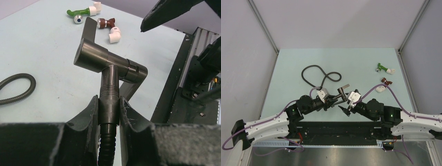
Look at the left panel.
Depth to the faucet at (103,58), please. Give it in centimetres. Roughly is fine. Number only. 15
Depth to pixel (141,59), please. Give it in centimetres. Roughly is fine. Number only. 48
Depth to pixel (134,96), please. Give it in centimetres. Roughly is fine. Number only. 39
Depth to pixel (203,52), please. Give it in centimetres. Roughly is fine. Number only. 37
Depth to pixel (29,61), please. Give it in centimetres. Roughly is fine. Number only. 44
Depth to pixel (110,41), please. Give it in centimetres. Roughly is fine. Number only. 51
